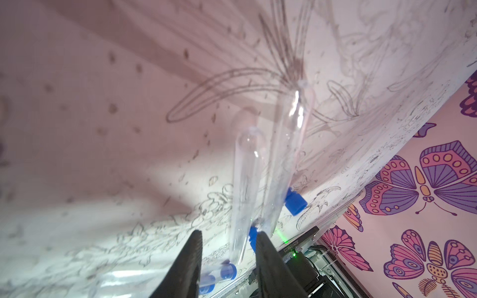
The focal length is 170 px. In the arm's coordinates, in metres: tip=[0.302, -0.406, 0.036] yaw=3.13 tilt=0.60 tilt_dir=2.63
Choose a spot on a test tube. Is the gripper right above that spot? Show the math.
Test tube: at (250, 143)
Spot straight below the gripper: (215, 211)
Offset right in the image ≈ 0.021 m
Offset up in the image ≈ 0.046 m
Image right, in the arm's axes = (cos(yaw), sin(yaw)) = (cos(3.13), sin(3.13)) = (-1.000, 0.012)
Image up, in the arm's axes = (-sin(yaw), cos(yaw)) = (-0.012, -1.000)
Move = offset right × image right + offset up × image up = 0.021 × (-1.000, 0.012) + 0.046 × (-0.012, -1.000) = (-0.022, -0.046) m
Goal = tip + move = (0.302, -0.406) + (-0.022, -0.046) = (0.280, -0.452) m
Distance to move = √((-0.022)² + (-0.046)²) = 0.051 m
Lined up (within 0.02 m)? 0.051 ≥ 0.02, so no
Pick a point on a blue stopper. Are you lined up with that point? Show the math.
Blue stopper: at (295, 203)
Spot straight below the gripper: (215, 211)
Offset right in the image ≈ 0.063 m
Offset up in the image ≈ -0.023 m (measured parallel to the ground, though from here the point appears above the landing spot)
Image right, in the arm's axes = (cos(yaw), sin(yaw)) = (cos(3.13), sin(3.13)) = (-1.000, 0.012)
Image up, in the arm's axes = (-sin(yaw), cos(yaw)) = (-0.012, -1.000)
Move = offset right × image right + offset up × image up = 0.063 × (-1.000, 0.012) + (-0.023) × (-0.012, -1.000) = (-0.063, 0.024) m
Goal = tip + move = (0.302, -0.406) + (-0.063, 0.024) = (0.239, -0.382) m
Distance to move = √((-0.063)² + 0.024²) = 0.067 m
Lined up (within 0.02 m)? 0.067 ≥ 0.02, so no
